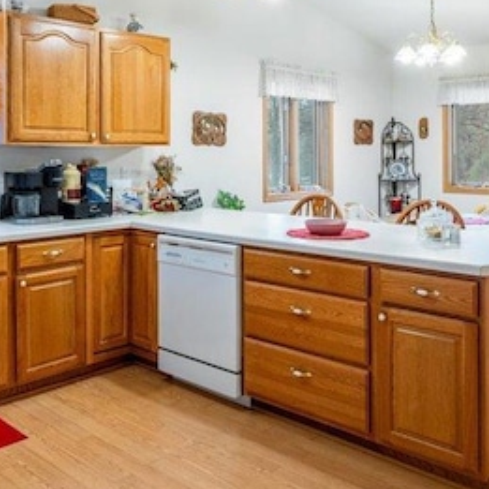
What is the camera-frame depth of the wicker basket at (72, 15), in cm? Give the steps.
Edges: (47, 7), (99, 17)
Real size across the view ≈ 33.7 cm
Apparent size = √((99 - 47)² + (17 - 7)²) = 53 px
Focal length ≈ 620 px
Depth = focal length × real size / apparent size = 620 × 33.7 / 53 = 394.2 cm
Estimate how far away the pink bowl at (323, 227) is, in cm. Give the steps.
Edges: (304, 226), (346, 227)
Real size across the view ≈ 21.3 cm
Apparent size = √((346 - 304)² + (227 - 226)²) = 42 px
Depth = focal length × real size / apparent size = 620 × 21.3 / 42 = 314.4 cm
